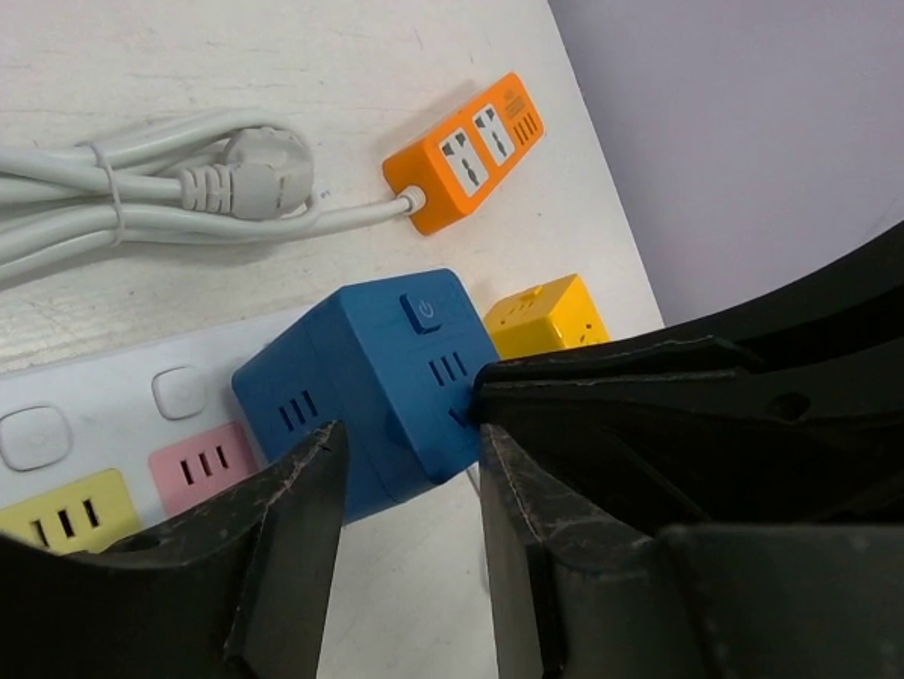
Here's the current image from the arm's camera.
**If a detector's box for the blue cube plug landed squarely on the white power strip seen at 96,455, is the box displaced to the right or left of where it belongs?**
left

**A vertical line sweeps across the photo from right to left. Which does it reach last, the white power strip seen at 96,455 or the blue cube plug?**
the white power strip

**Suppose the image is rotated 180 degrees. Which of the white power strip seen at 96,455 or the yellow cube seen at 542,319 would end up nearer the bottom edge?**
the yellow cube

**Cropping slivers off the image's upper edge, which object is lost sooner, the white power strip seen at 96,455 or the yellow cube seen at 542,319?**
the yellow cube

